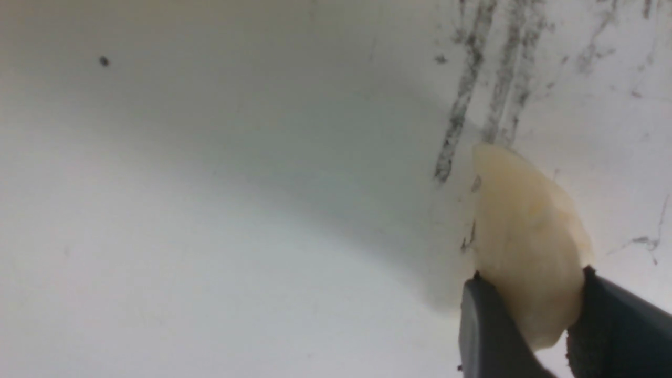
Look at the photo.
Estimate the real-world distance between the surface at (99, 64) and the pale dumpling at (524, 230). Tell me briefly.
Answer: roughly 10.6 cm
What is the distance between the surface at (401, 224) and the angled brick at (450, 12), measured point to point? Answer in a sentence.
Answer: I can't spot any angled brick.
